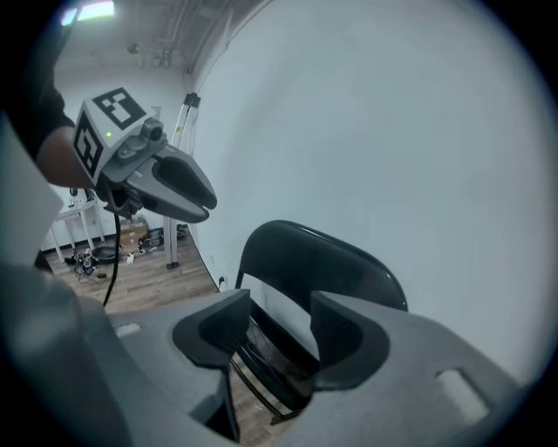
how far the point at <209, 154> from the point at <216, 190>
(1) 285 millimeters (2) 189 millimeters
1
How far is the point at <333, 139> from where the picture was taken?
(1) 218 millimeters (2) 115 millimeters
1
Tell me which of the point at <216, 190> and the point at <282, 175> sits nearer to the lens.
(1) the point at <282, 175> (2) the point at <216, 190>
1
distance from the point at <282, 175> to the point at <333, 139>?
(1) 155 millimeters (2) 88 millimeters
1
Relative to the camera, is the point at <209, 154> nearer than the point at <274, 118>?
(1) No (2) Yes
1
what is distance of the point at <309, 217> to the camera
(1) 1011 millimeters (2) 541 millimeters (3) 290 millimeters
3
